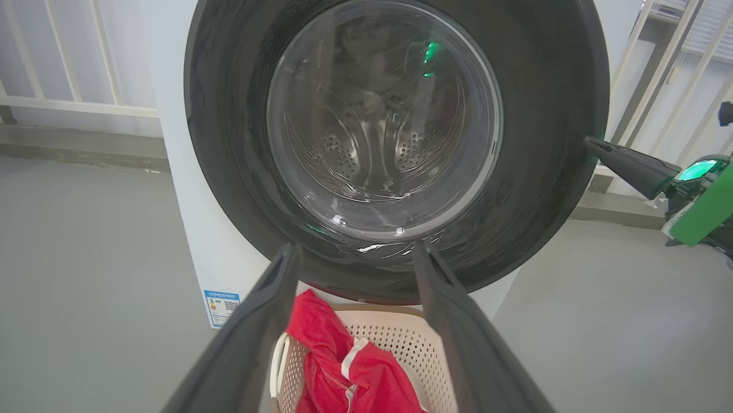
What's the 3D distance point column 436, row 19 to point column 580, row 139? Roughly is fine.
~0.20 m.
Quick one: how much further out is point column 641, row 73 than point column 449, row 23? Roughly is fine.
~0.85 m.
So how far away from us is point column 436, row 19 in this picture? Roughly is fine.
~0.31 m.
